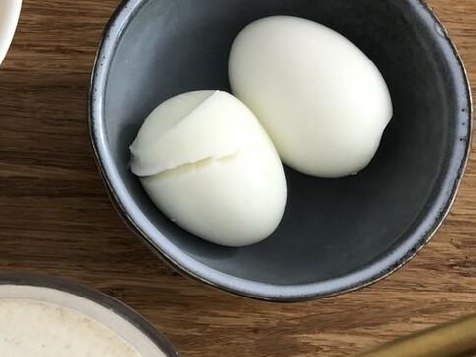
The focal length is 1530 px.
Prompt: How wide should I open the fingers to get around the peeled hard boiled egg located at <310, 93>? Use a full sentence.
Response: The true width of the peeled hard boiled egg located at <310, 93> is 3.5 cm.

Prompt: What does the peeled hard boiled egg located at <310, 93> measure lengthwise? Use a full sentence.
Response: From one end to the other, the peeled hard boiled egg located at <310, 93> is roughly 5.2 cm.

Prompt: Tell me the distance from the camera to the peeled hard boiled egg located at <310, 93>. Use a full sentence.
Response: Relative to the camera, the peeled hard boiled egg located at <310, 93> sits at a depth of 43.3 cm.

